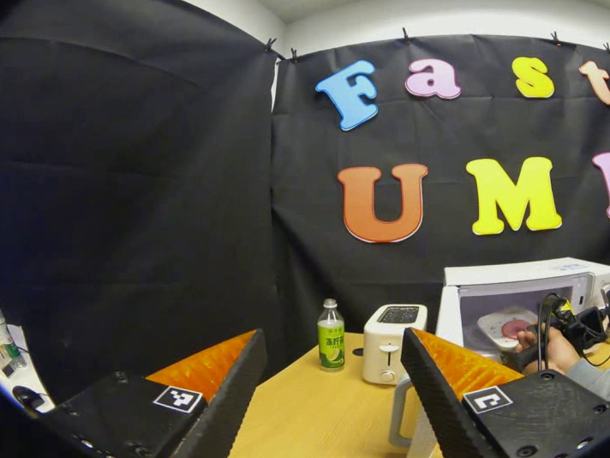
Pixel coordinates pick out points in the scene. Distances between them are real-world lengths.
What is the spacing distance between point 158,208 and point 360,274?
64.6 cm

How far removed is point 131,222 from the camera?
0.615 m

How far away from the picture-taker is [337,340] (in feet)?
1.724

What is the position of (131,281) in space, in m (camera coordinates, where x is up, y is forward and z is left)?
(-0.159, 0.600, 0.456)

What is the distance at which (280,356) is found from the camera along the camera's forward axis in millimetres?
908

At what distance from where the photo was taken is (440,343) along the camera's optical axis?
116 mm

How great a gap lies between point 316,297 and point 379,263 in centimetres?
25.6

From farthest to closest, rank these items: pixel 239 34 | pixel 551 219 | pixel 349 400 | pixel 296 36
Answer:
pixel 296 36
pixel 239 34
pixel 551 219
pixel 349 400

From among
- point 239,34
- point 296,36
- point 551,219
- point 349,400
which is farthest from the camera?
point 296,36

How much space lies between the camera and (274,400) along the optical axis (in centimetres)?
42.0

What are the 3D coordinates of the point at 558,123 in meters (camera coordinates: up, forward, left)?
(0.419, 0.588, -0.885)

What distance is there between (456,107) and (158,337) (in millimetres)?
1263

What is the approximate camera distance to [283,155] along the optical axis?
0.970 m

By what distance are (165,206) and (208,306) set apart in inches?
13.50

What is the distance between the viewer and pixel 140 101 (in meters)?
0.600

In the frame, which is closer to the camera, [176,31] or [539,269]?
[539,269]

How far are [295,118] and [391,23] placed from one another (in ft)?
3.902

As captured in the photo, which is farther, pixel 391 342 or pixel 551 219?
pixel 551 219

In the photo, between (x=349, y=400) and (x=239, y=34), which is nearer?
(x=349, y=400)

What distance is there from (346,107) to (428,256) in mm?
675

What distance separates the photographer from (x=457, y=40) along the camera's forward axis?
0.749 m

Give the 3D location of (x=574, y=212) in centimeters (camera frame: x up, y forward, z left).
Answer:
(4.5, 56.1, -85.9)

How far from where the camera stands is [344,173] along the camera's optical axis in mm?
903
